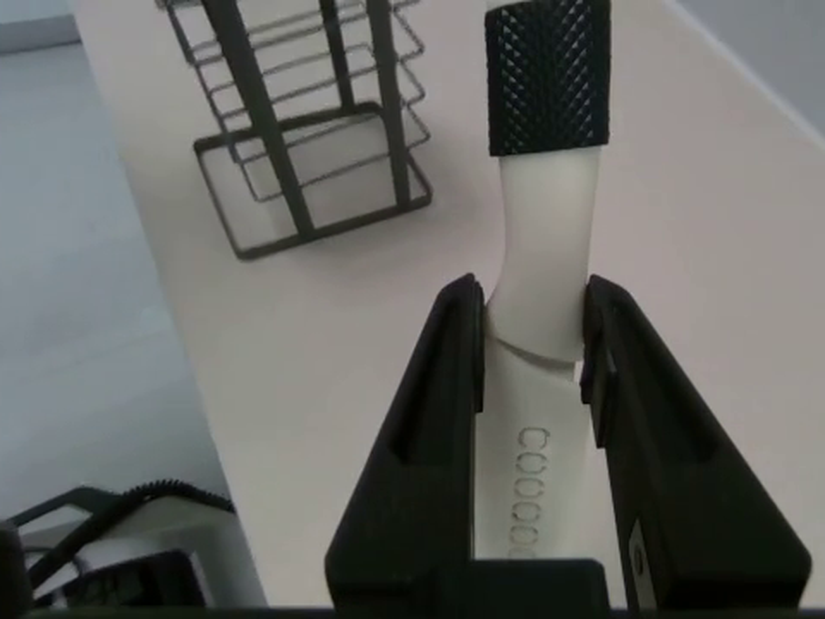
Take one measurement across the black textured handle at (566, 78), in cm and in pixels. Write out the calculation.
True size ≈ 2.2 cm
Opposite edges: (488, 78), (609, 78)
Size in the image = 609 − 488 = 121 px
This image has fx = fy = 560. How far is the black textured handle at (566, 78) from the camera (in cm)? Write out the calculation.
Depth = focal length × true size ÷ size in the image = 560 × 2.2 ÷ 121 = 10.2 cm
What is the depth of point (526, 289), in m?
0.115
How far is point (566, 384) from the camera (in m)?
0.124
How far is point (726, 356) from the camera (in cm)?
38.0
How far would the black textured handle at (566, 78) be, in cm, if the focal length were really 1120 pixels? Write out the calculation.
Depth = focal length × true size ÷ size in the image = 1120 × 2.2 ÷ 121 = 20.4 cm
